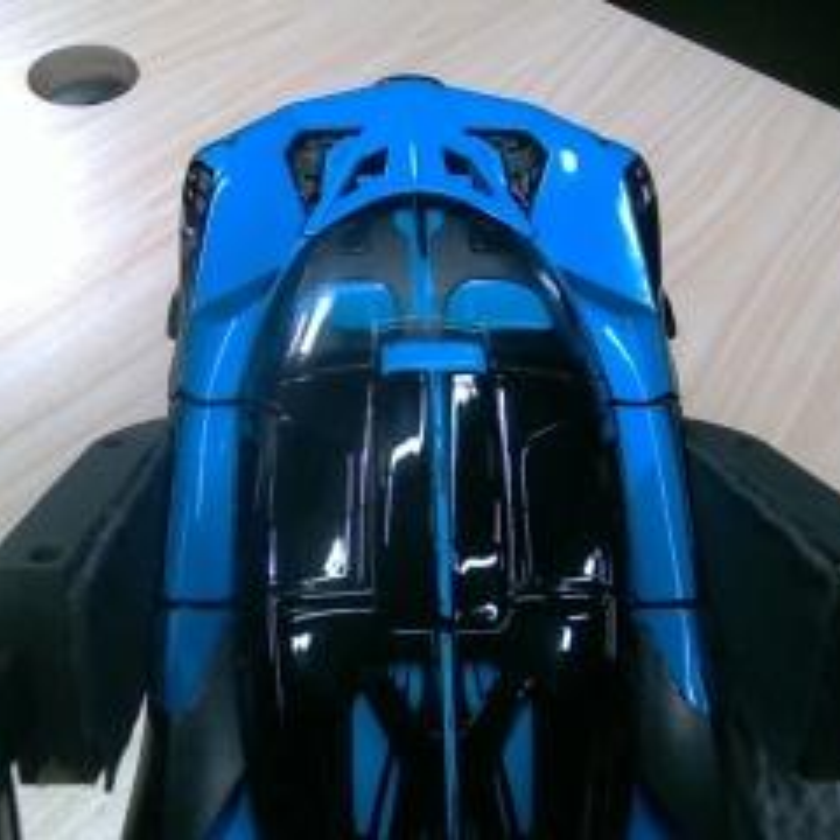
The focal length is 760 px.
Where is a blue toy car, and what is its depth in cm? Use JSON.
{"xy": [432, 677], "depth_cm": 7.3}
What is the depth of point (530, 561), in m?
0.08
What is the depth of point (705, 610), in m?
0.08
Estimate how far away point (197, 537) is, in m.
0.08
